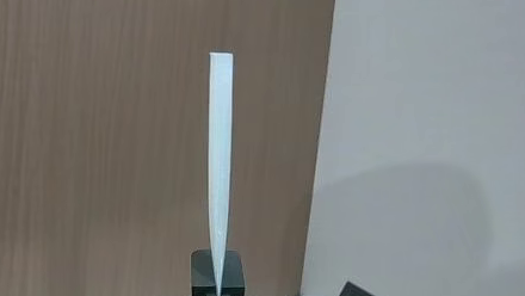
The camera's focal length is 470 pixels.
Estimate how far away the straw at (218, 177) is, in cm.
16.4
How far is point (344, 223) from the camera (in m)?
0.79
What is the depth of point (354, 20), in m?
0.74
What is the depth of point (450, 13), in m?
0.63
